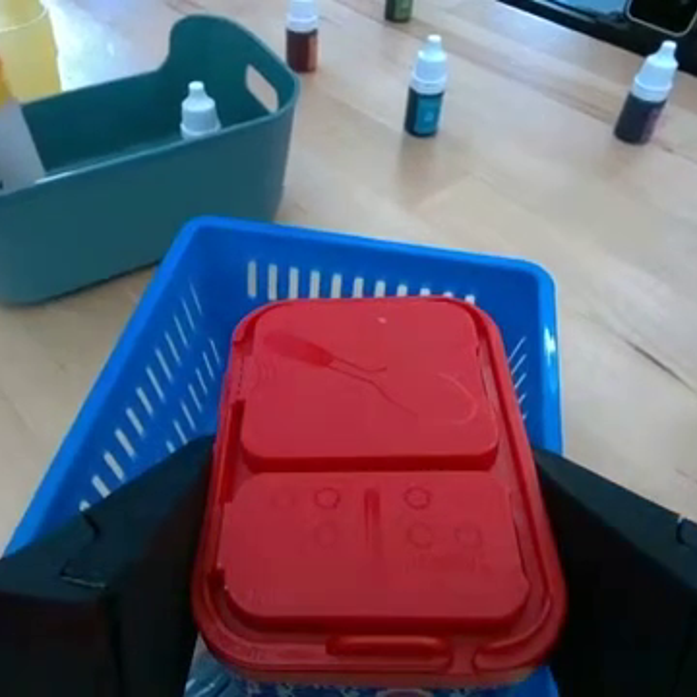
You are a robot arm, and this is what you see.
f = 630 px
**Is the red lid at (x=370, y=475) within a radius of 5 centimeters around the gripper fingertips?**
Yes

